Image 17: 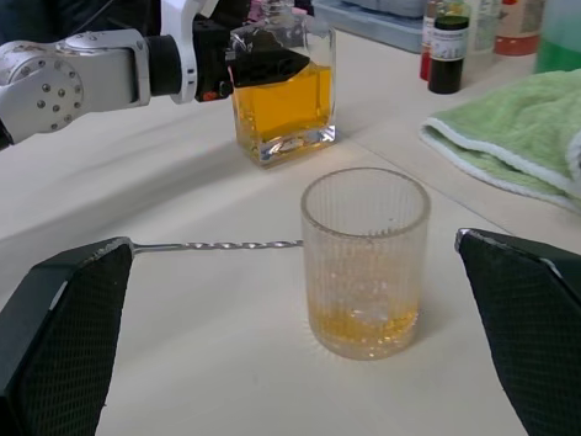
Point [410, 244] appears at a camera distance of 24.7 cm.
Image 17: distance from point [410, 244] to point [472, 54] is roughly 44.4 cm
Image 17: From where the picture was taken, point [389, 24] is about 70.2 cm away.
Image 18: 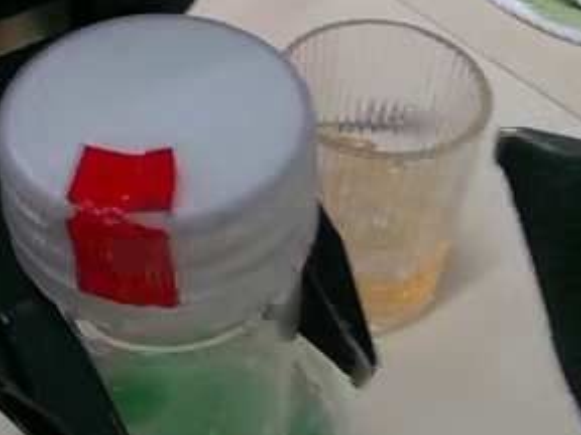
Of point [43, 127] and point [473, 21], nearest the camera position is point [43, 127].
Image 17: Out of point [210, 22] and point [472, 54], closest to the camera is point [210, 22].
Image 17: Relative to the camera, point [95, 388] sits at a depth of 7.7 cm.
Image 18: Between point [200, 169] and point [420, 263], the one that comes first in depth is point [200, 169].
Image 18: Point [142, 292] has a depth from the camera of 8.7 cm.
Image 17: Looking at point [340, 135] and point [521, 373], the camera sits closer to point [521, 373].
